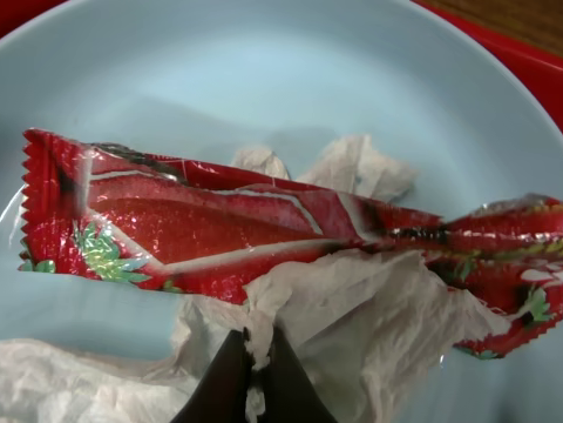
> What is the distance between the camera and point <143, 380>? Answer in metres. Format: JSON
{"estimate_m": 0.096}
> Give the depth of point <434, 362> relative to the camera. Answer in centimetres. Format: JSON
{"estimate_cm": 11.2}
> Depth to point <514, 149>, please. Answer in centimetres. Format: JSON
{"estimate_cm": 12.2}
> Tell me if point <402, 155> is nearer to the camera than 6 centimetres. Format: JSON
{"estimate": false}
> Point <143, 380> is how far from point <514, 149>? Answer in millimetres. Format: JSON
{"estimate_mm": 127}
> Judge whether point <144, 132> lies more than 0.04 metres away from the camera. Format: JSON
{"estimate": true}
